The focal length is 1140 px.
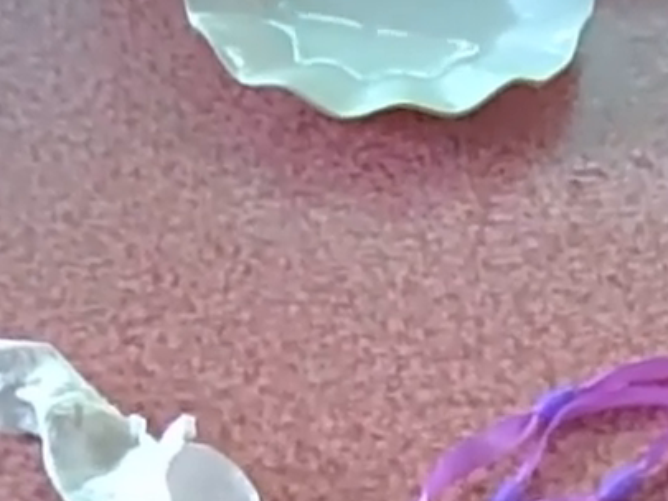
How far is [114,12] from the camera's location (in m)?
0.543

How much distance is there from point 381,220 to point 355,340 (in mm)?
60

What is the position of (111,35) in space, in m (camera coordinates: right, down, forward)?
(-0.100, -0.098, 0.533)

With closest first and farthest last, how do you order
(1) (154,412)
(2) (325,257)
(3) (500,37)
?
1. (1) (154,412)
2. (2) (325,257)
3. (3) (500,37)

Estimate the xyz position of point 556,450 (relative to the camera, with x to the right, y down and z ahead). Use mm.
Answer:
(77, 69, 388)

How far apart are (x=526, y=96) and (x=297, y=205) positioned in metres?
0.114

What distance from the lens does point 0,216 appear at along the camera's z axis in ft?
1.517

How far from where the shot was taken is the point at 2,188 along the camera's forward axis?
0.473 meters

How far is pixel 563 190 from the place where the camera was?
0.464 m

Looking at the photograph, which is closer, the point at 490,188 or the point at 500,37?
the point at 490,188

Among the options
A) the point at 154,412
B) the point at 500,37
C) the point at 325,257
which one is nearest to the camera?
the point at 154,412

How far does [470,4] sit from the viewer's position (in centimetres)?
53.9

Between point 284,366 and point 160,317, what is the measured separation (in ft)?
0.170

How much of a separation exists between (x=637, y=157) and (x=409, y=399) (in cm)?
15.6

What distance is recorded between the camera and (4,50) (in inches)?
20.77

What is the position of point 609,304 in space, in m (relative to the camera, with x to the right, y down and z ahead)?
(0.105, 0.020, 0.426)

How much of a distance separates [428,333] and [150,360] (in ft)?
0.329

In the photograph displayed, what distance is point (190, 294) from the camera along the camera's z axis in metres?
0.436

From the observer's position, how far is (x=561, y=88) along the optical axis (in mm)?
502

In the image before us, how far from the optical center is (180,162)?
48.0 cm

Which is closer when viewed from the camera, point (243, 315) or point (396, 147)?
point (243, 315)

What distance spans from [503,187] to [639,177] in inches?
2.27
